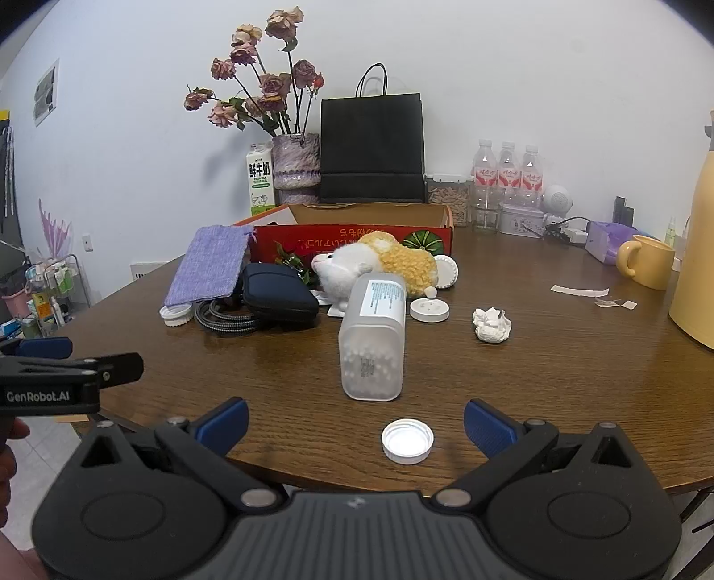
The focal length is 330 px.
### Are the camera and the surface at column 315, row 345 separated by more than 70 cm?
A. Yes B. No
B. No

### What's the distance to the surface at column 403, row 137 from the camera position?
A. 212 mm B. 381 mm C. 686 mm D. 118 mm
C. 686 mm

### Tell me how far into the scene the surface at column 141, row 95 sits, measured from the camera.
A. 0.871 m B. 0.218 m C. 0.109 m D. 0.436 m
A. 0.871 m

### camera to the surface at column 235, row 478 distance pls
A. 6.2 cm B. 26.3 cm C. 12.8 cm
A. 6.2 cm

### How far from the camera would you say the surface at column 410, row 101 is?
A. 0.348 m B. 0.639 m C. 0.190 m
B. 0.639 m

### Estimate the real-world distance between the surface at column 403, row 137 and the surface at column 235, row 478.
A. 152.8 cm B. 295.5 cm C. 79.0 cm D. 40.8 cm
C. 79.0 cm

